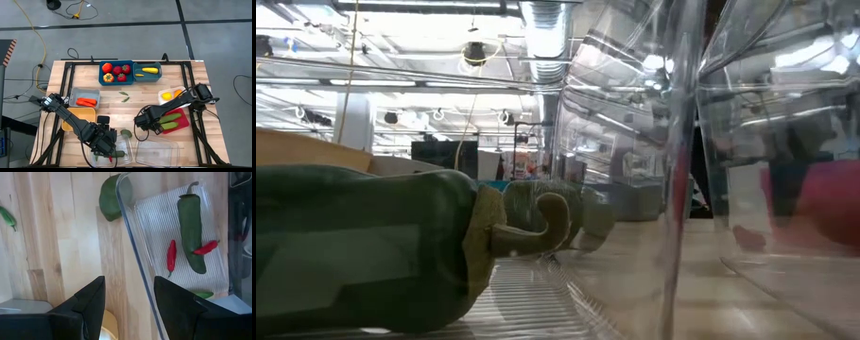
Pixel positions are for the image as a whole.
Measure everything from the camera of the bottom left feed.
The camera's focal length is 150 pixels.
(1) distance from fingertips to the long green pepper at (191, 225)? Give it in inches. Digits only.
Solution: 7
